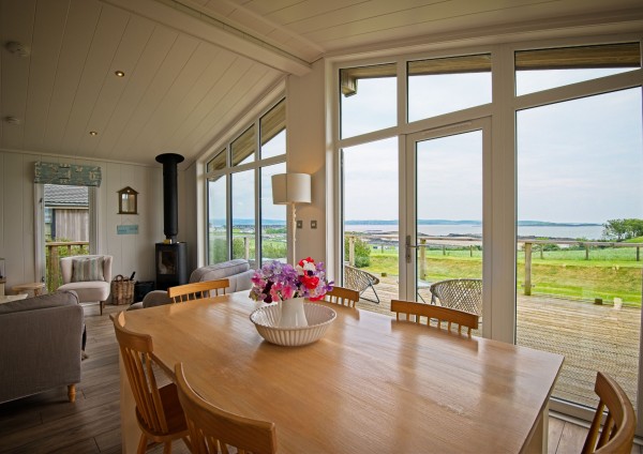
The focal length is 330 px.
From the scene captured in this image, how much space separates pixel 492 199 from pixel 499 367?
1.70 metres

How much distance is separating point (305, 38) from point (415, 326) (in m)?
2.89

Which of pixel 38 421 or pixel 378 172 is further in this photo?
pixel 378 172

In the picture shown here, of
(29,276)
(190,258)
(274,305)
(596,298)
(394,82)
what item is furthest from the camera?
(190,258)

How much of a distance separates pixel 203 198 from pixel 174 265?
4.50ft

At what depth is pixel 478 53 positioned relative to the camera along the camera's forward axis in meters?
2.71

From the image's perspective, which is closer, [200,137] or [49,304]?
[49,304]

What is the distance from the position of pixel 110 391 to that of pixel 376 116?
11.2 feet

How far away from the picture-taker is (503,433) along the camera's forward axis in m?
0.81

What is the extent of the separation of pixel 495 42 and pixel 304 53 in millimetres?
1920

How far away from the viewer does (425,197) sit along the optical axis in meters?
2.99

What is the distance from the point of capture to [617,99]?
2.10 m

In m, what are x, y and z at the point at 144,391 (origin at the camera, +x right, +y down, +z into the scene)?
(-0.72, 0.67, 1.33)

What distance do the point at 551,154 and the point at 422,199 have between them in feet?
3.32

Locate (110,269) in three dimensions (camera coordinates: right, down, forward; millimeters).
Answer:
(-3429, 689, 5348)

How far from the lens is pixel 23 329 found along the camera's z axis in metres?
2.14

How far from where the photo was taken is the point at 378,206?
337 cm

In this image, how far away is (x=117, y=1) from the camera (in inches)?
102

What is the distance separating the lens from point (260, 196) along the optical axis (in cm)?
499

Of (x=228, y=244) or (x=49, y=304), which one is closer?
(x=49, y=304)

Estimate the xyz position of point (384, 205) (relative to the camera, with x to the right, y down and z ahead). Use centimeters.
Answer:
(63, -22, 332)

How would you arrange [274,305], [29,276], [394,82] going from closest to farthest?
[274,305] → [394,82] → [29,276]

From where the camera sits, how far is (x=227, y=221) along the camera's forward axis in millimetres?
5754
